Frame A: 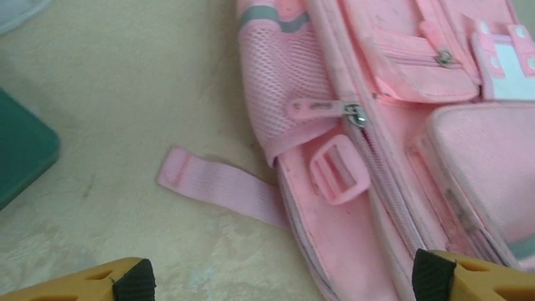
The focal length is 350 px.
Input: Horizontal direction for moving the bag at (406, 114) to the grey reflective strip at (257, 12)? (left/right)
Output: left
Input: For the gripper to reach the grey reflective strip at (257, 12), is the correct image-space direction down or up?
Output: up
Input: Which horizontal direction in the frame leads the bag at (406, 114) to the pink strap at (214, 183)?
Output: left
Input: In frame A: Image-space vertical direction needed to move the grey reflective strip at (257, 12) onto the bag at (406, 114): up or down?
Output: down
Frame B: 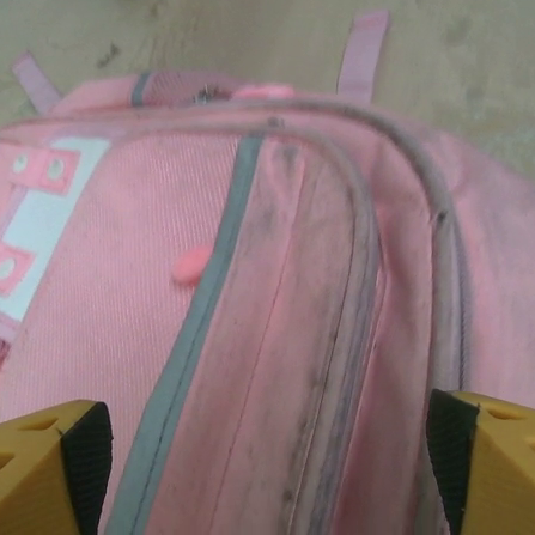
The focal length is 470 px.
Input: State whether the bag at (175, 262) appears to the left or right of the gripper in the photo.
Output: left
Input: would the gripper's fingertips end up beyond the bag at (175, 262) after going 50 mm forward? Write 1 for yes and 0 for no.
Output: 0
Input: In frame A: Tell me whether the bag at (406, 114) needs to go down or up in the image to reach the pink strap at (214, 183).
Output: down
